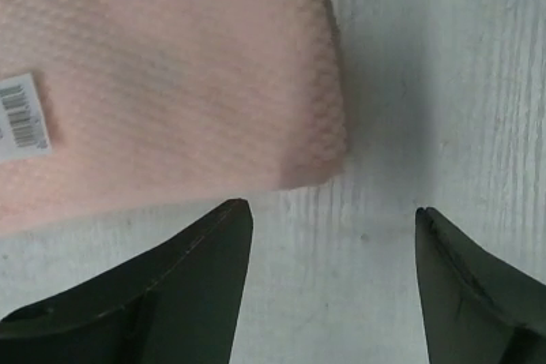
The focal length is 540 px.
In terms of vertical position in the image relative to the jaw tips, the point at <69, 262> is further down.
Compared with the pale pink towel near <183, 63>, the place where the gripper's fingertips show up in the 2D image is lower.
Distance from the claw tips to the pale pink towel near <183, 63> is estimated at 9.2 centimetres.
